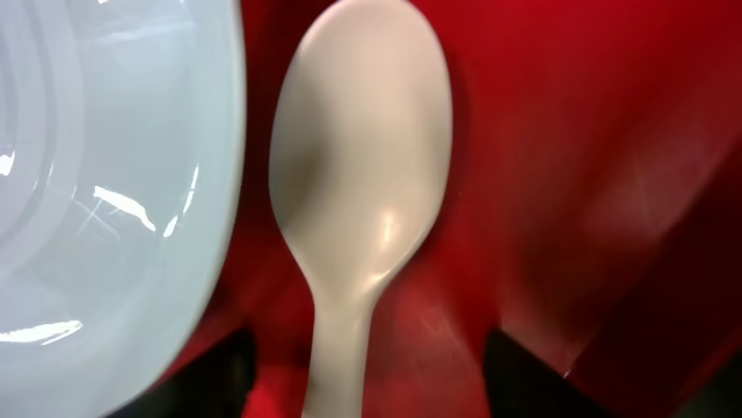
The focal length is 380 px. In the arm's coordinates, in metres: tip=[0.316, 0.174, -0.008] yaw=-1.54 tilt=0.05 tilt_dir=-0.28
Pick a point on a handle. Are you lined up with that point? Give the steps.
Handle: at (333, 401)
Spot straight below the gripper: (366, 346)
Error right in the picture ≈ -0.008 m
Error up in the picture ≈ -0.008 m
Picture right, in the arm's axes = (cos(yaw), sin(yaw)) = (cos(-1.54), sin(-1.54)) = (0.031, -1.000)
Picture up, in the arm's axes = (-sin(yaw), cos(yaw)) = (1.000, 0.031)
Move = error right * picture right + error up * picture up = -0.008 * (0.031, -1.000) + (-0.008) * (1.000, 0.031) = (-0.008, 0.008) m
Target = tip + move = (0.316, 0.174) + (-0.008, 0.008) = (0.308, 0.182) m
Distance to move = sqrt((-0.008)^2 + 0.008^2) = 0.011 m
Lined up (within 0.02 m)? 0.011 < 0.02, so yes
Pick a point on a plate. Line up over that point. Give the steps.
Plate: at (122, 69)
Spot straight below the gripper: (366, 346)
Error right in the picture ≈ -0.047 m
Error up in the picture ≈ 0.065 m
Picture right, in the arm's axes = (cos(yaw), sin(yaw)) = (cos(-1.54), sin(-1.54)) = (0.031, -1.000)
Picture up, in the arm's axes = (-sin(yaw), cos(yaw)) = (1.000, 0.031)
Move = error right * picture right + error up * picture up = -0.047 * (0.031, -1.000) + 0.065 * (1.000, 0.031) = (0.064, 0.049) m
Target = tip + move = (0.316, 0.174) + (0.064, 0.049) = (0.380, 0.223) m
Distance to move = sqrt(0.064^2 + 0.049^2) = 0.081 m
Lined up before moving (within 0.02 m)? 0.081 >= 0.02, so no
